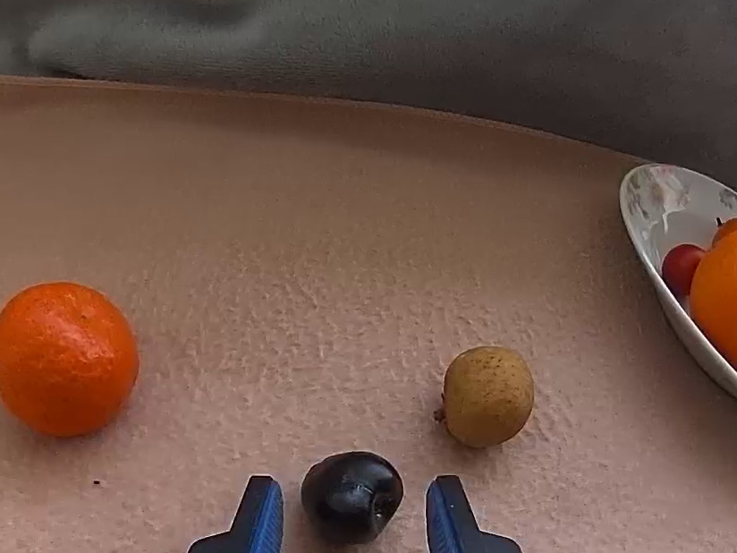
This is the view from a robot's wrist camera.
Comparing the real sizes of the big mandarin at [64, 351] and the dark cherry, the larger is the big mandarin.
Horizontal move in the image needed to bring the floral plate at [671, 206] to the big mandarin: left.
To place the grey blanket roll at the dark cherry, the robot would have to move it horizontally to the left in the image.
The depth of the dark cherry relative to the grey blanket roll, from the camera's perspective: closer.
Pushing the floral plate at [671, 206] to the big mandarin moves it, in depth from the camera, closer
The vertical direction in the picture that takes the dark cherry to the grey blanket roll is up.
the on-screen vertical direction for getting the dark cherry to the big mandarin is up
